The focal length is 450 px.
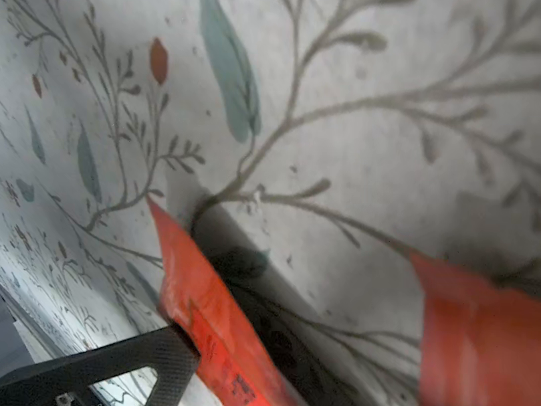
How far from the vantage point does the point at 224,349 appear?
12.9cm

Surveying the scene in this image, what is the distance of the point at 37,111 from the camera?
17.5 cm

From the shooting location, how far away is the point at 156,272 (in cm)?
15.4

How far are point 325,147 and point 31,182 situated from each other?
19.5 cm

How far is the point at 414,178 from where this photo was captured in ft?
0.203

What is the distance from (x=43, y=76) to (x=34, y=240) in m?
0.155

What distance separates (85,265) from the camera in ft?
0.722

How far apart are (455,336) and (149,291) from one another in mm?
128

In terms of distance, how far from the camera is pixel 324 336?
95 mm

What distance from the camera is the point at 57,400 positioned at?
0.574 feet

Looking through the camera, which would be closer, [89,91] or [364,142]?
[364,142]

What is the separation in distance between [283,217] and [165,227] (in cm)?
5.0

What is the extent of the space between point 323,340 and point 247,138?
0.043 metres

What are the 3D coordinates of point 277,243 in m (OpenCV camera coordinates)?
(0.002, 0.008, 0.094)

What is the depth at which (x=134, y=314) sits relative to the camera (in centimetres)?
19.7

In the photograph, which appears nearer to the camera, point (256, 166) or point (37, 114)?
point (256, 166)

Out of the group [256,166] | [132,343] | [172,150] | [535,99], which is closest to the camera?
[535,99]

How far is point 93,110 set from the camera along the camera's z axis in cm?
13.7

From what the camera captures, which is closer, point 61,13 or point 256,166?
point 256,166

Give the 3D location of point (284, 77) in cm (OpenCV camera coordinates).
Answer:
(0.3, -1.9, 7.4)

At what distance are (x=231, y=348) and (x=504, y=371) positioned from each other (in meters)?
0.081

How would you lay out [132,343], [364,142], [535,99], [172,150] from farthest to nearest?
[132,343], [172,150], [364,142], [535,99]

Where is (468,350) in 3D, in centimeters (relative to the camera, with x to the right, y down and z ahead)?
(2.9, 2.0, 6.1)
